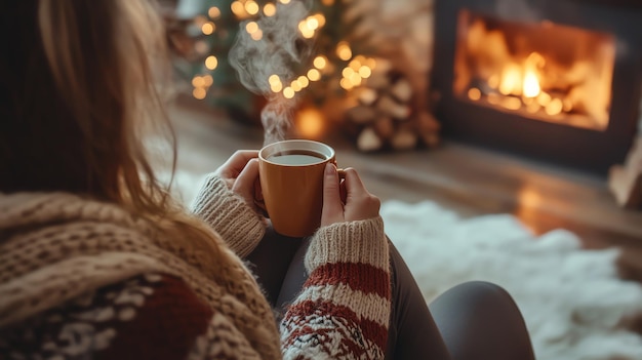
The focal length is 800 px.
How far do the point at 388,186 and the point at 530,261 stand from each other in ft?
1.97

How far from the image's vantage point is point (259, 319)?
0.80 meters

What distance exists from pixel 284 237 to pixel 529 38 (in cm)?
177

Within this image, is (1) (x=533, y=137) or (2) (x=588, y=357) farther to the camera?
(1) (x=533, y=137)

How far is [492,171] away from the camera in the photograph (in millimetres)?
2643

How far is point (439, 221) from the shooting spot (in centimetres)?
232

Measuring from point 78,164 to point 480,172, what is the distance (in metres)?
2.08

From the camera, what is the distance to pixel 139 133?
74 centimetres

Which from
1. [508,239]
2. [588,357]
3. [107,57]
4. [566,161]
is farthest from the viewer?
[566,161]

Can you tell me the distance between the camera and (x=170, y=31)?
114 inches

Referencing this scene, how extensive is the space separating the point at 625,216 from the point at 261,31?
121 centimetres

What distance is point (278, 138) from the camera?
1519 millimetres

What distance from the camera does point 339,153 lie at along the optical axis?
2.80 metres

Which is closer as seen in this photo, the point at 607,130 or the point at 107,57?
the point at 107,57

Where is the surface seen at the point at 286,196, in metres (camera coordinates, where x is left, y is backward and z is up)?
(0.05, -1.08, -0.02)

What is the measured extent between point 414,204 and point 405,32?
746 millimetres

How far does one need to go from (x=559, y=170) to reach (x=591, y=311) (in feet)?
2.75

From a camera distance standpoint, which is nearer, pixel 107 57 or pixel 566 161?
pixel 107 57

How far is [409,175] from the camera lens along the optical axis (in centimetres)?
264

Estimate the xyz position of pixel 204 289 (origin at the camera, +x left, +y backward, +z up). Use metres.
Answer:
(0.11, -0.75, -0.10)

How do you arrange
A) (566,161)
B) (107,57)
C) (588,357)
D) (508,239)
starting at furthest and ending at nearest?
(566,161)
(508,239)
(588,357)
(107,57)

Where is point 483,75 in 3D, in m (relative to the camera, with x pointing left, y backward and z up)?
(-0.57, -2.79, 0.37)

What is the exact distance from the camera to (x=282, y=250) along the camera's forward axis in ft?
3.77
